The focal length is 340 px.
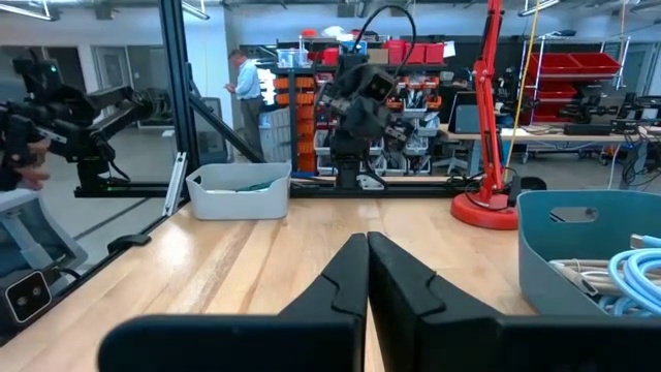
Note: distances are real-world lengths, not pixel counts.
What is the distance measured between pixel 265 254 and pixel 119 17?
17.902 feet

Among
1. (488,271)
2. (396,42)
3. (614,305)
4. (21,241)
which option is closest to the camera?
(614,305)

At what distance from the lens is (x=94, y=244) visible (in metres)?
2.43

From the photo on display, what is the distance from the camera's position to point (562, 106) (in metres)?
2.45

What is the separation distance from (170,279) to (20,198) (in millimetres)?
839

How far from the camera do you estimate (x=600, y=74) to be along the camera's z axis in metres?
2.32

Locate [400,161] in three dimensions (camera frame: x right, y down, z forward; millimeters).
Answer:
(503, -196, 2463)

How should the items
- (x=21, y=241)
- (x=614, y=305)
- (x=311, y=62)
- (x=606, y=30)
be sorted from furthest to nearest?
(x=606, y=30) → (x=311, y=62) → (x=21, y=241) → (x=614, y=305)

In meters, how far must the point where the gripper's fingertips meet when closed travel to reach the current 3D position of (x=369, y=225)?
0.51

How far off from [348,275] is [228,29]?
16.796 feet

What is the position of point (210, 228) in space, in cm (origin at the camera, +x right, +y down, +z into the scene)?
(-22.1, 7.3, 60.4)

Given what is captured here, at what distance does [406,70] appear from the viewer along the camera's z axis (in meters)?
2.27

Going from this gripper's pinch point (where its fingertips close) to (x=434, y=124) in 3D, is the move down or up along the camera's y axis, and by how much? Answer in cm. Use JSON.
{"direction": "up", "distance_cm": 46.1}

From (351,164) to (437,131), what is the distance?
5.647 feet

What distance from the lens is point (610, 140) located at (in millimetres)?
2147

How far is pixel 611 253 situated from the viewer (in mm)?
416

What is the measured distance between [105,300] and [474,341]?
0.48 metres

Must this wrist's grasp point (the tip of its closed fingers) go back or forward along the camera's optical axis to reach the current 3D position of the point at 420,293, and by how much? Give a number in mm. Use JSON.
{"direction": "back", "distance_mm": 45}

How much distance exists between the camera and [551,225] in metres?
0.42

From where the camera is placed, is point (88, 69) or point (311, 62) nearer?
point (311, 62)

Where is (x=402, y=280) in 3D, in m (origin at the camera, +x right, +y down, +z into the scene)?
(0.015, 0.020, 0.071)

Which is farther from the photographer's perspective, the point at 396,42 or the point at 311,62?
the point at 311,62

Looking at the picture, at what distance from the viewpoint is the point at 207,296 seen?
40.9 centimetres

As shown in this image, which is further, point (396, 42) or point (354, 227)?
point (396, 42)

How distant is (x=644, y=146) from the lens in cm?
228.3

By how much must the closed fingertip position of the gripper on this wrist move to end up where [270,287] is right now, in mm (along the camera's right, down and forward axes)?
(-90, 109, 318)

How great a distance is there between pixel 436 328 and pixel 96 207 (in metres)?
3.80
